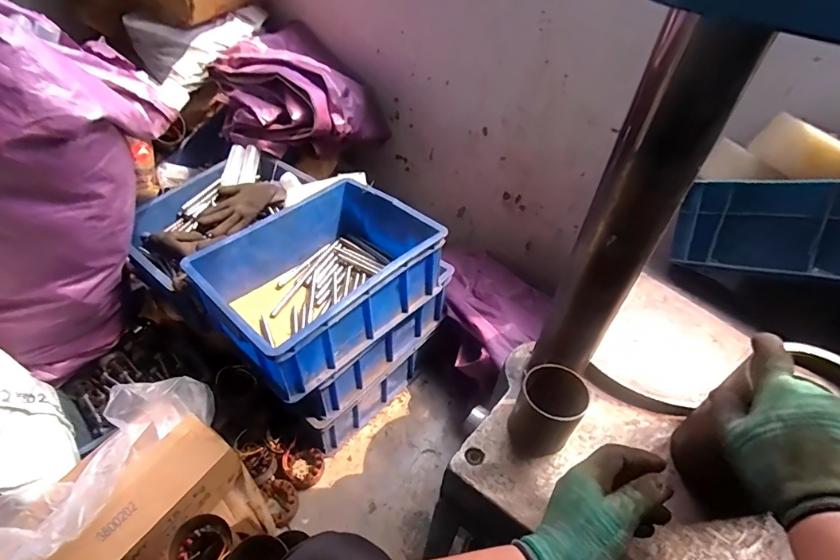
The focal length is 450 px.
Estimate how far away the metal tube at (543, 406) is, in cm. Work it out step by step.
Edges: (546, 364), (546, 456)
Real span ~ 10.4 cm
Span in pixels = 456 - 364 = 92 px
Distance from the camera = focal length * real span / span in pixels = 450 * 10.4 / 92 = 50.9 cm
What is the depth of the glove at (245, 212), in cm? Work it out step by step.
Edges: (202, 233), (276, 182)
Real span ~ 20.1 cm
Span in pixels = sqrt((276 - 202)**2 + (233 - 182)**2) = 90 px
Distance from the camera = focal length * real span / span in pixels = 450 * 20.1 / 90 = 100.5 cm
